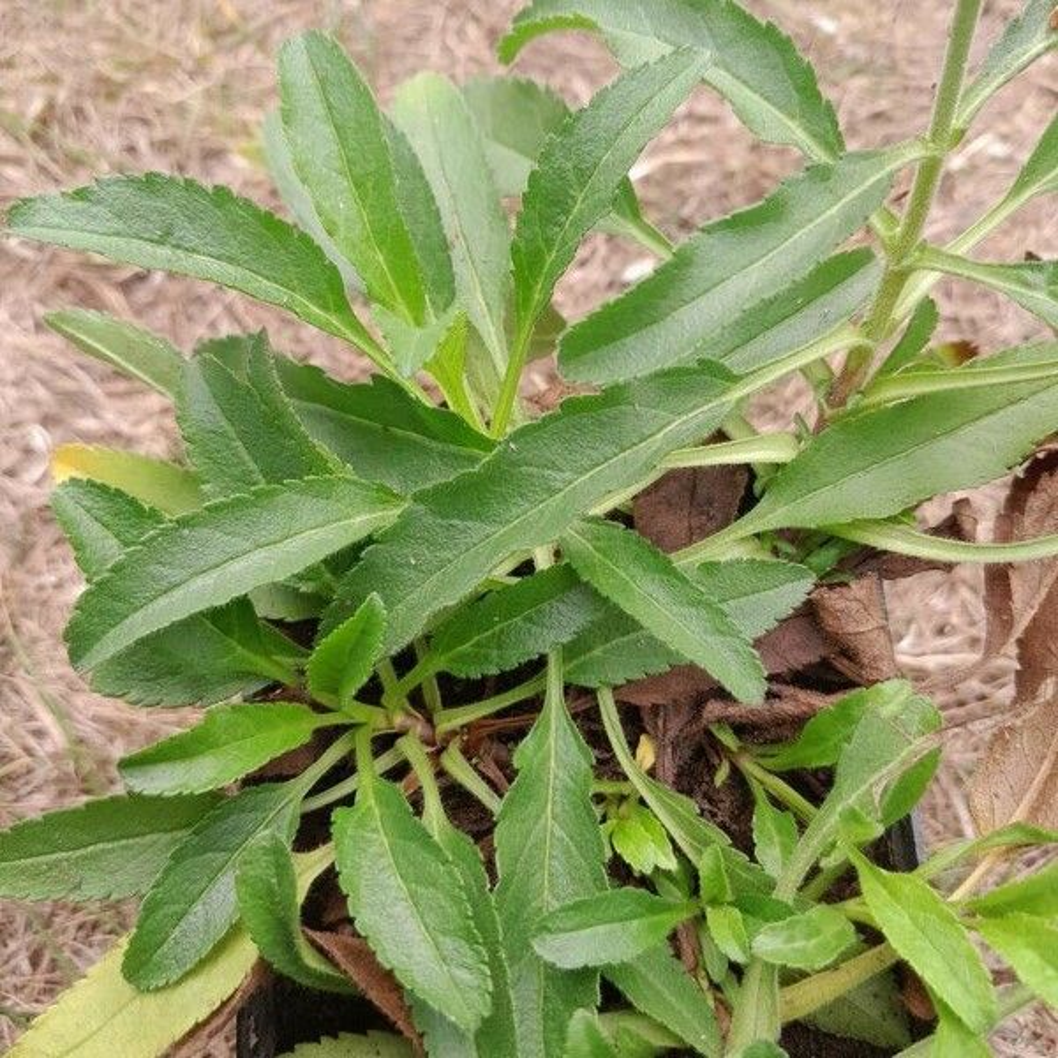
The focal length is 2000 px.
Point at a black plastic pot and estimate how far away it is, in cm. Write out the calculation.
Position in the image: (332, 1016)
Opposite edges: (237, 1037), (919, 841)
Span in the image = sqrt((919 - 237)^2 + (1037 - 841)^2) = 710 px
Real span ≈ 12.0 cm
Distance = focal length * real span / span in the image = 2000 * 12.0 / 710 = 33.8 cm
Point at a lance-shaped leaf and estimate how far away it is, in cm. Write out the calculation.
Position in the image: (529, 492)
Opposite edges: (325, 623), (720, 369)
Span in the image = sqrt((720 - 325)^2 + (623 - 369)^2) = 470 px
Real span ≈ 7.1 cm
Distance = focal length * real span / span in the image = 2000 * 7.1 / 470 = 30.2 cm
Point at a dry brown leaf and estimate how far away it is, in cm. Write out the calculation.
Position in the image: (367, 977)
Opposite edges: (316, 930), (420, 1051)
Span in the image = sqrt((420 - 316)^2 + (1051 - 930)^2) = 160 px
Real span ≈ 2.5 cm
Distance = focal length * real span / span in the image = 2000 * 2.5 / 160 = 31.2 cm
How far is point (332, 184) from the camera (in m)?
0.319
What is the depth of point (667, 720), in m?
0.344
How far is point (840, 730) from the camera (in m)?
0.327
